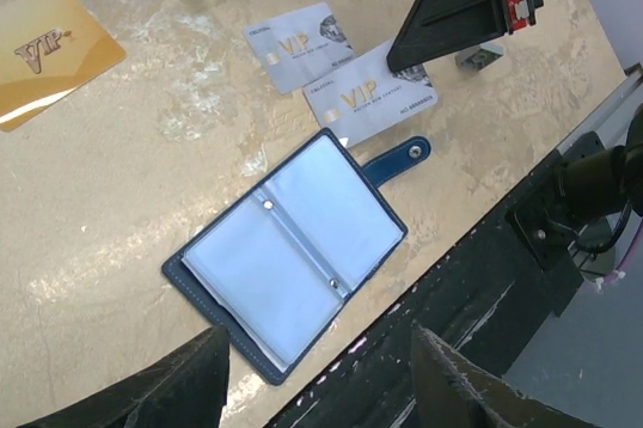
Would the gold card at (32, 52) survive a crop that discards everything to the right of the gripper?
yes
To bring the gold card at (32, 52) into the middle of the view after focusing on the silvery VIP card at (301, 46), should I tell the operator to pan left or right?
left
